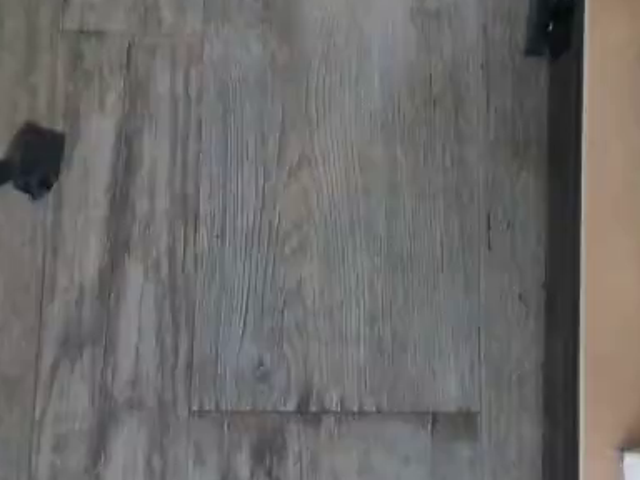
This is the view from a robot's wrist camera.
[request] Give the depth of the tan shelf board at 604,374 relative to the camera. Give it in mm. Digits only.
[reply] 378
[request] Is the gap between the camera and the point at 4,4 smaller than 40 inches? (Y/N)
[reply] Y
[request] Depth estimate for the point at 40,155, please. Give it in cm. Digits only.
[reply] 47.9
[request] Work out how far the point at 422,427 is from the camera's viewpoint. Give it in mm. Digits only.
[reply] 451
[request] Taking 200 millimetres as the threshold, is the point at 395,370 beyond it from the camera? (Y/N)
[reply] Y
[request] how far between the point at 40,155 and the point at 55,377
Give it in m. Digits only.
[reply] 0.104
